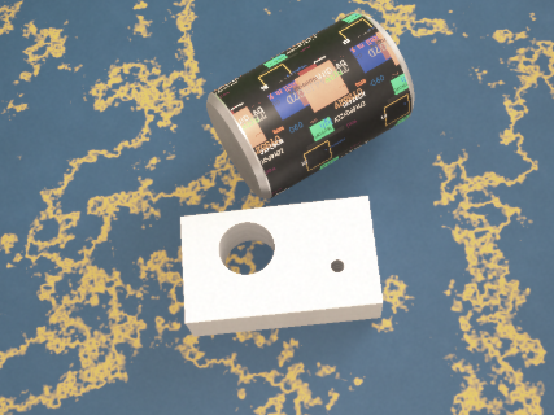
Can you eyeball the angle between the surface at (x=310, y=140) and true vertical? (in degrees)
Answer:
34
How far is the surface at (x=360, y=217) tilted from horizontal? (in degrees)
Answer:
0
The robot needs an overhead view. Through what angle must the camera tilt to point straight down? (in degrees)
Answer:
25
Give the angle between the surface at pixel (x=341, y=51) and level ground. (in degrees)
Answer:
3
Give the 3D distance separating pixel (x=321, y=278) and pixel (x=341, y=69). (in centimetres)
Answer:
12
